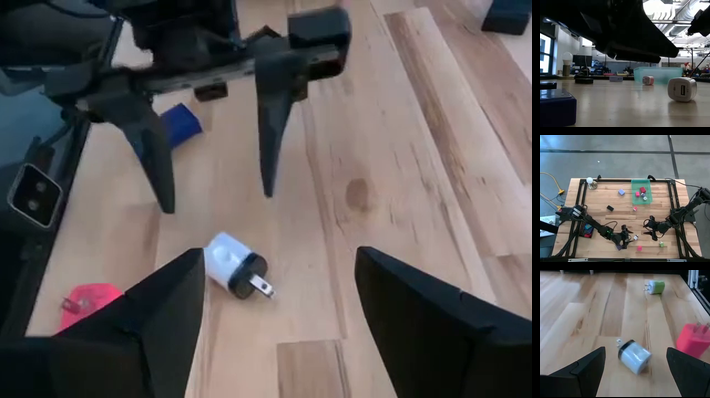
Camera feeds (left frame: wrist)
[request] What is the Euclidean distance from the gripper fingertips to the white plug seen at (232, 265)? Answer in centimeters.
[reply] 11.8
